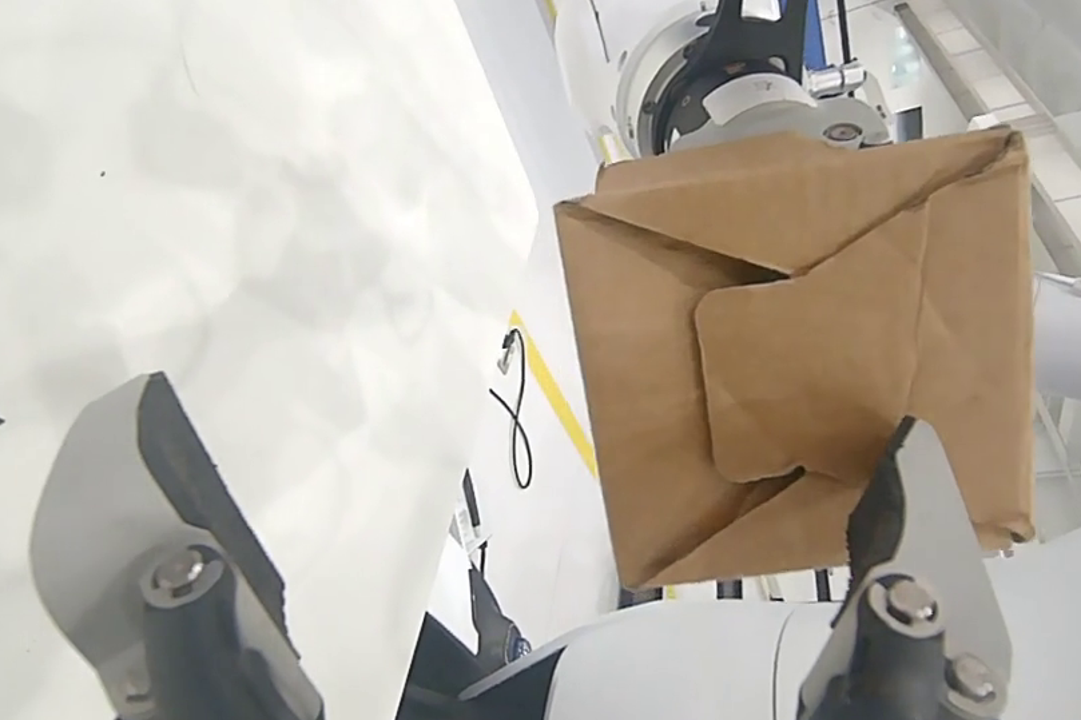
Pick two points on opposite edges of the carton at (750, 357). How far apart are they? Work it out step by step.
Physical span: about 8.2 cm
Edges: (584, 375), (1032, 327)
Span in pixels = sqrt((1032 - 584)^2 + (375 - 327)^2) = 451 px
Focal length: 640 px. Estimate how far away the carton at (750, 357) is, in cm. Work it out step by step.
Depth = focal length * physical span / span in pixels = 640 * 8.2 / 451 = 11.6 cm
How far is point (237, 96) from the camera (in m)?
0.316
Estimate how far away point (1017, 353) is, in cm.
11.4
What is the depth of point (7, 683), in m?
0.191
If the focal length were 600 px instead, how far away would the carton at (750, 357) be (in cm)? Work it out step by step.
Depth = focal length * physical span / span in pixels = 600 * 8.2 / 451 = 10.9 cm
